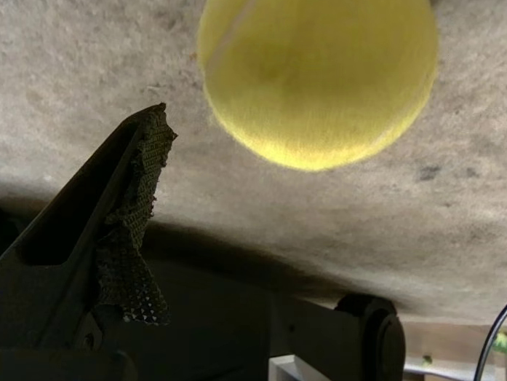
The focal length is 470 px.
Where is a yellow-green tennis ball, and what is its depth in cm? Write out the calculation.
Location: (320, 31)
Opposite edges: (203, 75), (433, 16)
Apparent size = √((433 - 203)² + (75 - 16)²) = 237 px
Actual size ≈ 6.0 cm
Depth = focal length · actual size / apparent size = 470 · 6.0 / 237 = 11.9 cm
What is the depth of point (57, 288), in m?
0.071
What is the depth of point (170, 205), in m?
0.398
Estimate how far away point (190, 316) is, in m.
0.423
